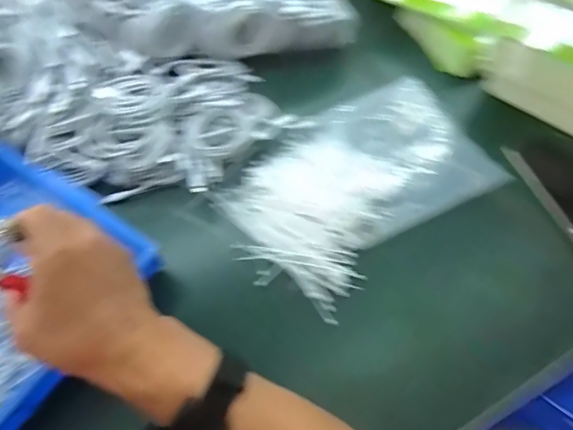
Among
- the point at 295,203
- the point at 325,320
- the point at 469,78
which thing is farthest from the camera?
the point at 469,78

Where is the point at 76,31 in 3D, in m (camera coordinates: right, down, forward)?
(-0.273, -0.238, 0.484)

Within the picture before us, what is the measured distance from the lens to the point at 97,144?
48.4 cm

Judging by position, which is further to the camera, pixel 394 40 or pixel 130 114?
pixel 394 40

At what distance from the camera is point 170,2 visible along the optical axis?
0.472 metres

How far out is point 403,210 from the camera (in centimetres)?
45.3

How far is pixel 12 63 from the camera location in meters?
0.521

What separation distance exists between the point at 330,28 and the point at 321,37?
1.8 centimetres

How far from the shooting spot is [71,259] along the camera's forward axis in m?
0.277

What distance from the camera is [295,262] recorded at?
434 millimetres

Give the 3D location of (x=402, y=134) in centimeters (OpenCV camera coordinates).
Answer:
(14.9, -10.5, 50.2)

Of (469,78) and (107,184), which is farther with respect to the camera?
(469,78)

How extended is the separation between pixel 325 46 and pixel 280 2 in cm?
10.8

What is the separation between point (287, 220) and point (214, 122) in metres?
0.162

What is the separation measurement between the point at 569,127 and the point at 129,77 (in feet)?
1.826

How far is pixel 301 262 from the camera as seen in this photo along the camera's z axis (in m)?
0.433

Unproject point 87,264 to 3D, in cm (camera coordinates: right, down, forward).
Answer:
(-14.1, 3.5, 28.3)

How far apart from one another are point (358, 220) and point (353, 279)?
0.069 m

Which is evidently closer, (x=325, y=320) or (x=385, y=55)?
(x=325, y=320)

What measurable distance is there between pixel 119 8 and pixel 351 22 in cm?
31.6

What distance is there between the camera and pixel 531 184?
45.9 centimetres

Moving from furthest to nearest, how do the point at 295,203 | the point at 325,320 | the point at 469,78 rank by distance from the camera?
the point at 469,78, the point at 295,203, the point at 325,320

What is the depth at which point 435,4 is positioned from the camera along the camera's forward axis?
0.538 metres
